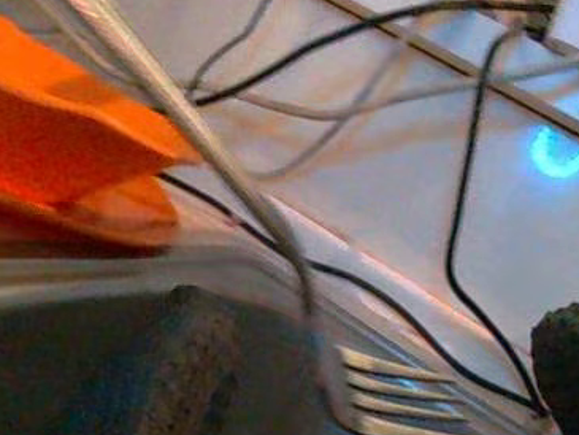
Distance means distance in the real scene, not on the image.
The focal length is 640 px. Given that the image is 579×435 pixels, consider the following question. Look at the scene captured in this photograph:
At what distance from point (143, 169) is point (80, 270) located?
0.056 meters

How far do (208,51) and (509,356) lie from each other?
349mm

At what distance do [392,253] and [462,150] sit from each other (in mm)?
97

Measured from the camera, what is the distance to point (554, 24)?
0.435 meters

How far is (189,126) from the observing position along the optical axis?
0.125 metres

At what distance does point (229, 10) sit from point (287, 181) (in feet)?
0.496

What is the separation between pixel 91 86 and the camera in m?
0.427

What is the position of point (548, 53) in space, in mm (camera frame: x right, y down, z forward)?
(183, -116, 443)

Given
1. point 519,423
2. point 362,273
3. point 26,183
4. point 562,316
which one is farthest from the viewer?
point 362,273

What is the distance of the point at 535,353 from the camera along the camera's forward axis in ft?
0.331

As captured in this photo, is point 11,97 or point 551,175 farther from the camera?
point 551,175

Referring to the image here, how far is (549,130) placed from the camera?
0.463 meters

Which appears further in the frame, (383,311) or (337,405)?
(383,311)

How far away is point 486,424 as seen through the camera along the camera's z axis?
0.392 metres

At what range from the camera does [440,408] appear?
168 millimetres

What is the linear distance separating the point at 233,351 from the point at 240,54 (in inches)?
18.80

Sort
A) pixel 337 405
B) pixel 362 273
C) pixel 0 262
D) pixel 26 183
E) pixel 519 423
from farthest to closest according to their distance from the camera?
pixel 362 273 → pixel 519 423 → pixel 26 183 → pixel 0 262 → pixel 337 405

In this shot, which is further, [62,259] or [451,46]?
[451,46]

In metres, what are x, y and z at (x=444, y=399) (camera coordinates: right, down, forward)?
(0.043, 0.050, 0.169)

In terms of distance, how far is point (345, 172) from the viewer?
1.697 feet

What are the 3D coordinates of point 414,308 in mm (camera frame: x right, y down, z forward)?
(98, 71, 486)

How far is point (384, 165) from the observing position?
504mm

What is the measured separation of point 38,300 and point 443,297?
0.322 metres
